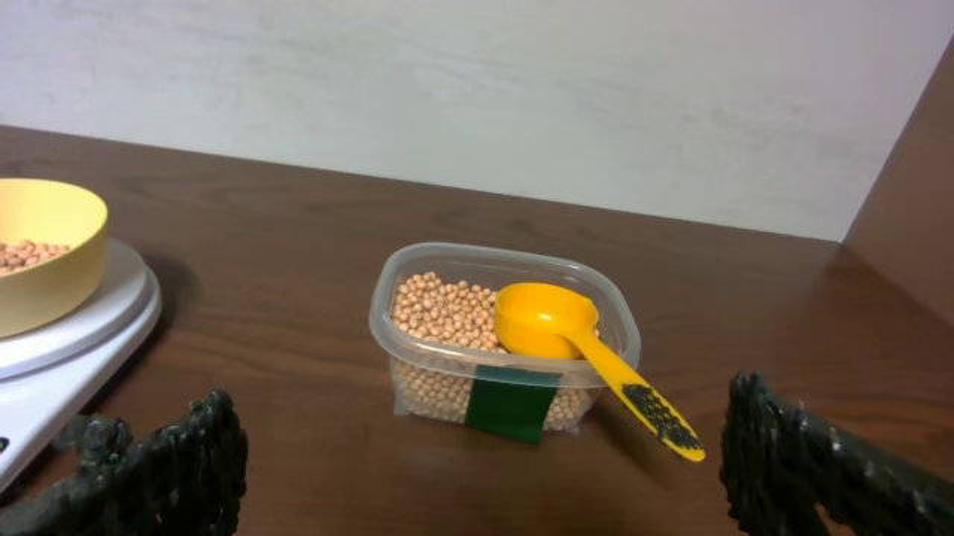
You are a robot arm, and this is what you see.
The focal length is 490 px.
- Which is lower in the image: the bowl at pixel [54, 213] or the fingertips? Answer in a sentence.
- The fingertips are lower in the image.
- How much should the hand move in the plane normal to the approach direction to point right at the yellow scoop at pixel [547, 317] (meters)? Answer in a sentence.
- To center the yellow scoop at pixel [547, 317] on the tool axis, the gripper moves 0.047m to the right and 0.089m down.
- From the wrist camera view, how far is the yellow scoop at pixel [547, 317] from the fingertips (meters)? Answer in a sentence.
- Measured at the fingertips, my distance to the yellow scoop at pixel [547, 317] is 0.223m.
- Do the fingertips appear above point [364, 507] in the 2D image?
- Yes.
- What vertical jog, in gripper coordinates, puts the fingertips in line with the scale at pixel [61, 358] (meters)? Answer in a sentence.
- For the arm to point straight at the scale at pixel [61, 358], its up/down shift in the tool frame is 0.083m down.
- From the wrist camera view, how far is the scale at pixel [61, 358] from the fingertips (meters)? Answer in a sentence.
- Measured at the fingertips, my distance to the scale at pixel [61, 358] is 0.279m.
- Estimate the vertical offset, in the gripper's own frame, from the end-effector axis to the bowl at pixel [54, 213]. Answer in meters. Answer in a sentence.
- The gripper's vertical error to the bowl at pixel [54, 213], expressed in its own frame, is 0.027m down.
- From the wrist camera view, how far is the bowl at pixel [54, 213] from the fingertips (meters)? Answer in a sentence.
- Measured at the fingertips, my distance to the bowl at pixel [54, 213] is 0.350m.
